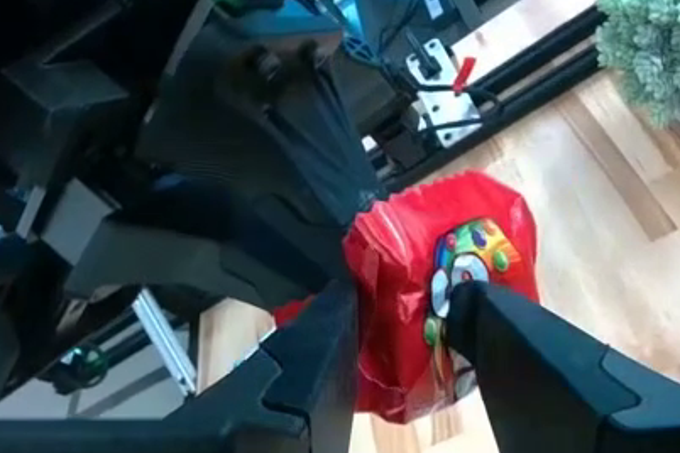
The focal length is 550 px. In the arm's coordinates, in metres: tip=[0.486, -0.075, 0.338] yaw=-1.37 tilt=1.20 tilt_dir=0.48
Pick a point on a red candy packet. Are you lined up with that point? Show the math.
Red candy packet: pixel (444, 235)
Spot straight below the gripper: (429, 307)
Gap right in the picture ≈ 0.007 m
Gap up in the picture ≈ 0.013 m
Picture right, in the arm's axes = (cos(yaw), sin(yaw)) = (cos(-1.37), sin(-1.37)) = (0.199, -0.980)
Picture up, in the arm's axes = (-sin(yaw), cos(yaw)) = (0.980, 0.199)
Move = gap right · picture right + gap up · picture up = 0.007 · (0.199, -0.980) + 0.013 · (0.980, 0.199) = (0.014, -0.004) m
New position = tip + move = (0.486, -0.075) + (0.014, -0.004) = (0.500, -0.079) m
Distance to move = √(0.014² + (-0.004)²) = 0.015 m
Lined up (within 0.02 m)? 0.015 < 0.02, so yes
